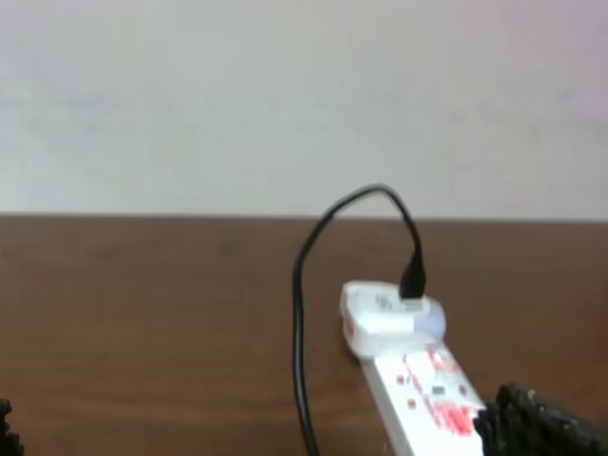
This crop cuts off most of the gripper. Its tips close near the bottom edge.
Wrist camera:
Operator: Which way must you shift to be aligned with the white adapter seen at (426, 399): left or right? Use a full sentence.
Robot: To bring the tool in line with the white adapter seen at (426, 399), nudge it right.
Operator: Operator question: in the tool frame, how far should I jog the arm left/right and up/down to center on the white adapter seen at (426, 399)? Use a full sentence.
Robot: In the tool frame, pointing the fingers straight at the white adapter seen at (426, 399) calls for a shift of 4.9 inches to the right and 5.4 inches down.
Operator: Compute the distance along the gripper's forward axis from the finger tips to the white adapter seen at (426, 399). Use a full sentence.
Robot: Only counting the approach direction, the white adapter seen at (426, 399) is forward of the fingertip plane by 6.9 inches.
